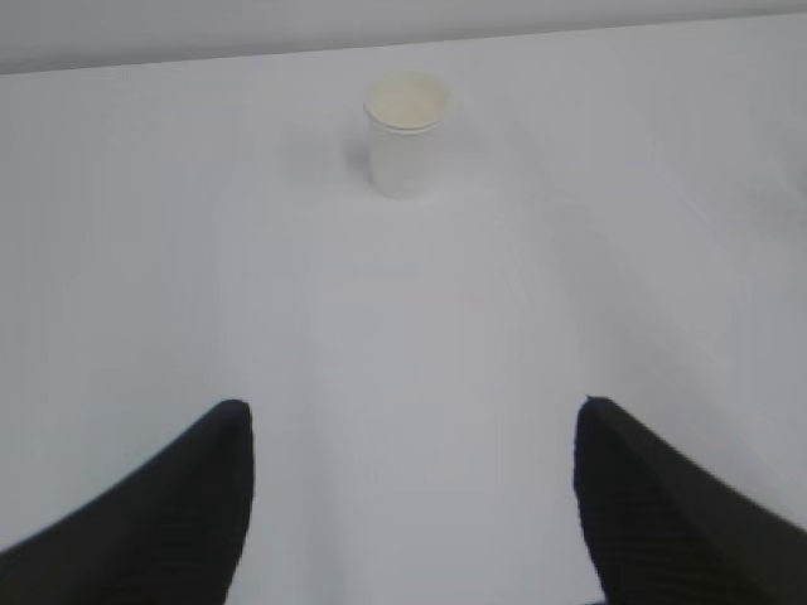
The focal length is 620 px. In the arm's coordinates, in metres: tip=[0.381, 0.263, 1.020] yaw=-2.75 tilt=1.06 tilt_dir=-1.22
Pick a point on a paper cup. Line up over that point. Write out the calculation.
Paper cup: pixel (407, 101)
Where the gripper would land: below the picture
Gap right in the picture: about 0.013 m
Gap up in the picture: about 0.385 m
Picture right, in the arm's axes = (cos(yaw), sin(yaw)) = (cos(-2.75), sin(-2.75)) = (-0.924, -0.382)
Picture up, in the arm's axes = (-sin(yaw), cos(yaw)) = (0.382, -0.924)
Move = gap right * picture right + gap up * picture up = 0.013 * (-0.924, -0.382) + 0.385 * (0.382, -0.924) = (0.135, -0.361) m
Goal = tip + move = (0.381, 0.263) + (0.135, -0.361) = (0.516, -0.098) m
Length of the move = sqrt(0.135^2 + (-0.361)^2) = 0.385 m
Lined up to begin with (within 0.02 m)? 0.385 >= 0.02, so no
